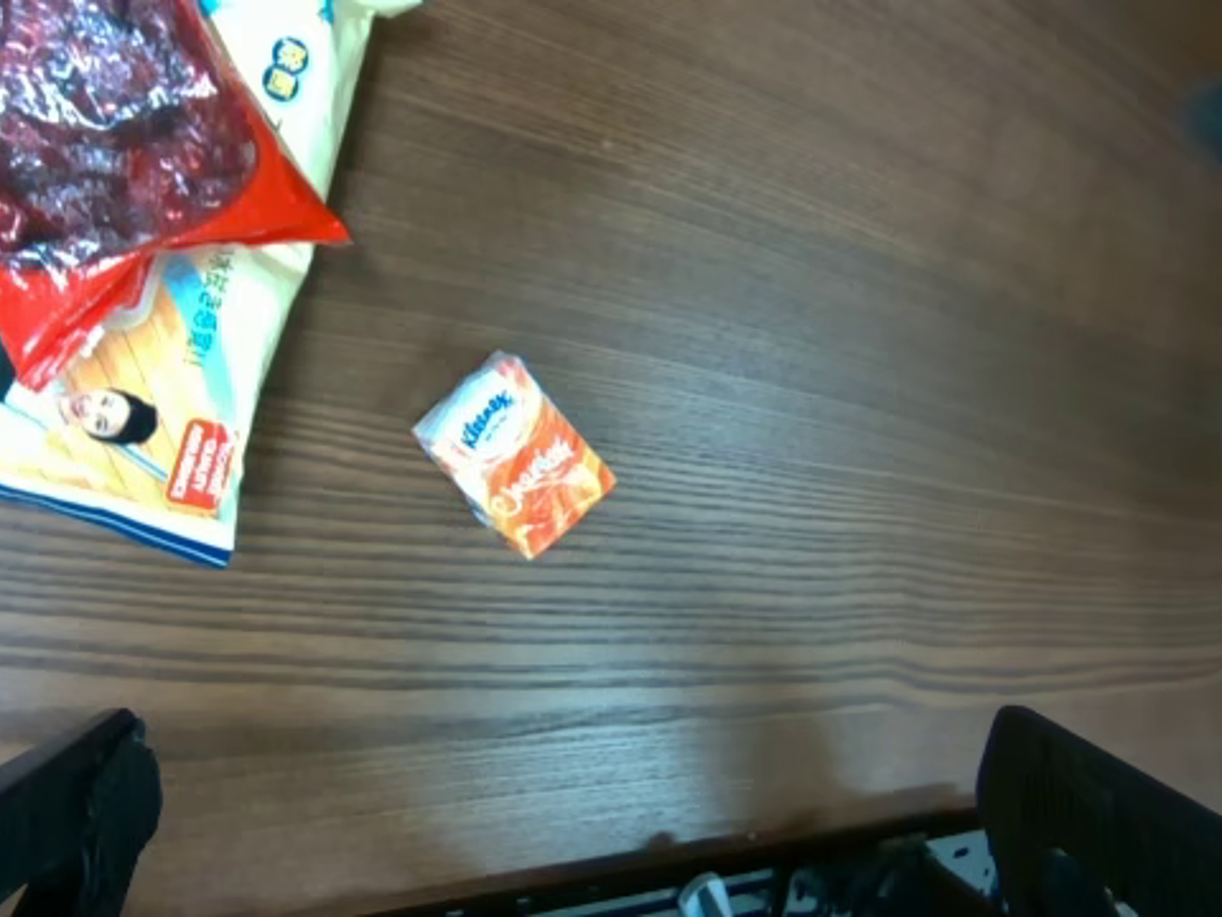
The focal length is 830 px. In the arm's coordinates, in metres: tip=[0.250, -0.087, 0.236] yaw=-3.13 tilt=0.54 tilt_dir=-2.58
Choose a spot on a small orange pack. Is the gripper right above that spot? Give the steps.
Small orange pack: pixel (497, 434)
Where the gripper would land: (263, 439)
Offset right in the image ≈ 0.084 m
Offset up in the image ≈ 0.001 m
Image right, in the arm's axes = (cos(yaw), sin(yaw)) = (cos(-3.13), sin(-3.13)) = (-1.000, -0.012)
Image up, in the arm's axes = (-sin(yaw), cos(yaw)) = (0.012, -1.000)
Move = offset right × image right + offset up × image up = 0.084 × (-1.000, -0.012) + 0.001 × (0.012, -1.000) = (-0.084, -0.002) m
New position = tip + move = (0.250, -0.087) + (-0.084, -0.002) = (0.166, -0.089) m
Distance to move = √((-0.084)² + (-0.002)²) = 0.084 m
Lined up (within 0.02 m)? 0.084 ≥ 0.02, so no
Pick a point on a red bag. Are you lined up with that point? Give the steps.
Red bag: pixel (62, 115)
Where the gripper would land: (263, 439)
Offset right in the image ≈ -0.055 m
Offset up in the image ≈ 0.101 m
Image right, in the arm's axes = (cos(yaw), sin(yaw)) = (cos(-3.13), sin(-3.13)) = (-1.000, -0.012)
Image up, in the arm's axes = (-sin(yaw), cos(yaw)) = (0.012, -1.000)
Move = offset right × image right + offset up × image up = -0.055 × (-1.000, -0.012) + 0.101 × (0.012, -1.000) = (0.056, -0.100) m
New position = tip + move = (0.250, -0.087) + (0.056, -0.100) = (0.306, -0.187) m
Distance to move = √(0.056² + (-0.100)²) = 0.115 m
Lined up (within 0.02 m)? 0.115 ≥ 0.02, so no
